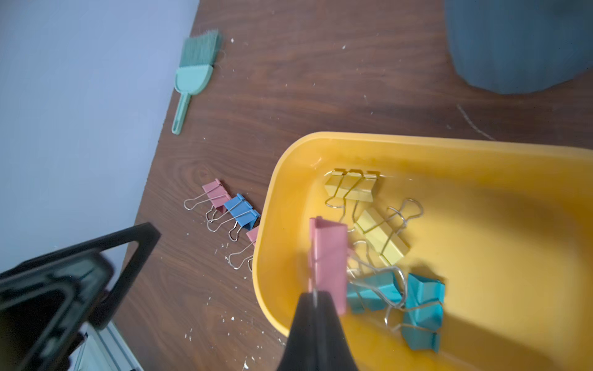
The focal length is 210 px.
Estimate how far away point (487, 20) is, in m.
0.12
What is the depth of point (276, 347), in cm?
24.8
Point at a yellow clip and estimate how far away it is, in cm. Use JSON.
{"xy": [371, 226], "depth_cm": 20.3}
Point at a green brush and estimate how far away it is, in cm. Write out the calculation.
Location: (200, 48)
Endpoints: (174, 134), (205, 32)
Apparent size = √((205 − 174)² + (134 − 32)²) = 107 px
Actual size ≈ 21.8 cm
Distance = focal length × actual size / apparent size = 210 × 21.8 / 107 = 42.8 cm
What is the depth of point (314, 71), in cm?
29.8
